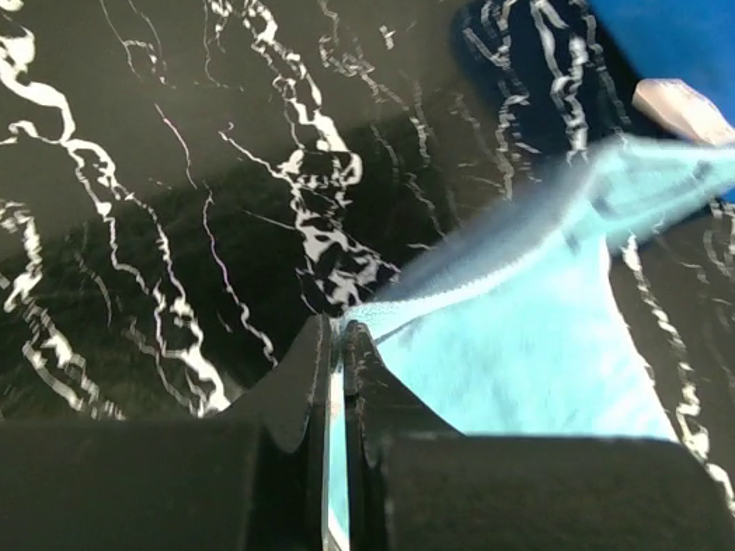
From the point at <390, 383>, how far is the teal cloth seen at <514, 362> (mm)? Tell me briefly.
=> Somewhere around 279mm.
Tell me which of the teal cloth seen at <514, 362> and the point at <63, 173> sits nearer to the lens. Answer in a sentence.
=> The point at <63, 173> is closer.
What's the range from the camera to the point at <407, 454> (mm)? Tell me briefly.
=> Roughly 33mm from the viewpoint.
